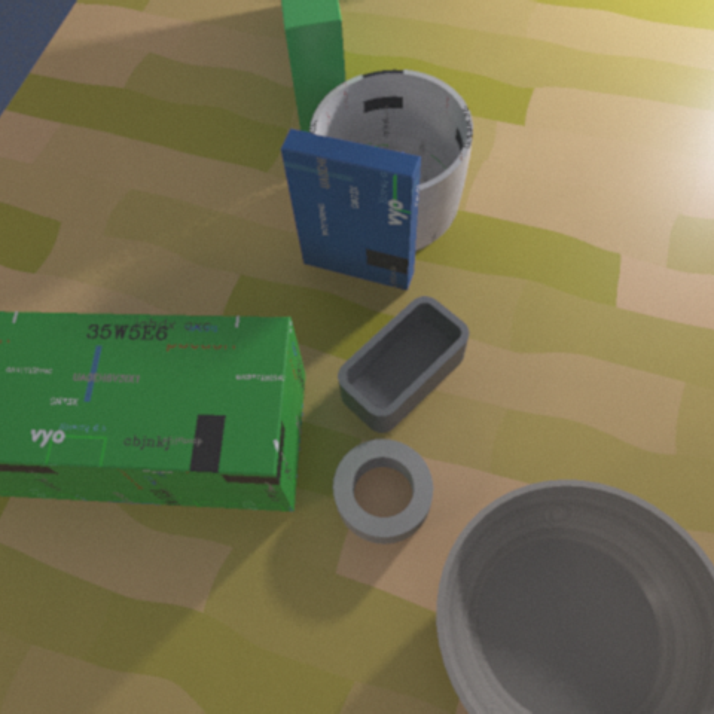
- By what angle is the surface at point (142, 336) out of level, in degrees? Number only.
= 0
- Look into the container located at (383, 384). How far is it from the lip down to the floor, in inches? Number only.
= 0.9
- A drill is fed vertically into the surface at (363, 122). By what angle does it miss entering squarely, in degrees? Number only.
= 88
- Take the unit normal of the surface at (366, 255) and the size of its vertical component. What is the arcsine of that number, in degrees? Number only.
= 0
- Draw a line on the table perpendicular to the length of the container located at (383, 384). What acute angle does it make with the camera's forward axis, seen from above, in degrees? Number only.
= 45
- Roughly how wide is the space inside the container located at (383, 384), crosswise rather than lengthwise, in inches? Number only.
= 1.2
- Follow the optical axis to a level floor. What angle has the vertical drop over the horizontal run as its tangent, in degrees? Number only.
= 65
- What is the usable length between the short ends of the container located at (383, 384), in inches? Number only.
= 2.6
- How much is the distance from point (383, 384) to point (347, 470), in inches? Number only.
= 2.4
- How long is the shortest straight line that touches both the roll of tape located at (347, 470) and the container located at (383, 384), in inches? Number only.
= 0.4
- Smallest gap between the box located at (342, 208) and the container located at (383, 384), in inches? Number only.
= 0.8
